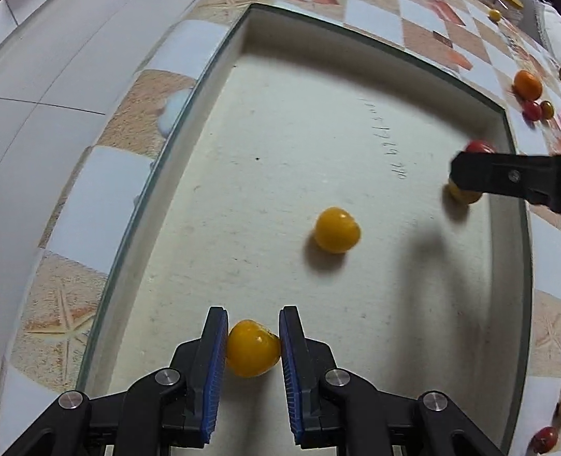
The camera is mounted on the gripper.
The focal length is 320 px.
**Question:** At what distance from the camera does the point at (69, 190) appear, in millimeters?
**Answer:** I'd say 147 millimeters.

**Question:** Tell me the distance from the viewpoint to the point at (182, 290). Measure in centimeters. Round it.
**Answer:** Depth: 14 centimeters.

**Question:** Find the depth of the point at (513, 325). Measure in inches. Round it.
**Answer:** Close to 6 inches.

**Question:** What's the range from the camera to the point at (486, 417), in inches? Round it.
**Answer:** Looks like 5 inches.

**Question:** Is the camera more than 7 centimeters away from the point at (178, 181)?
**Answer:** Yes

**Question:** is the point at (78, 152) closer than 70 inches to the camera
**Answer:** Yes

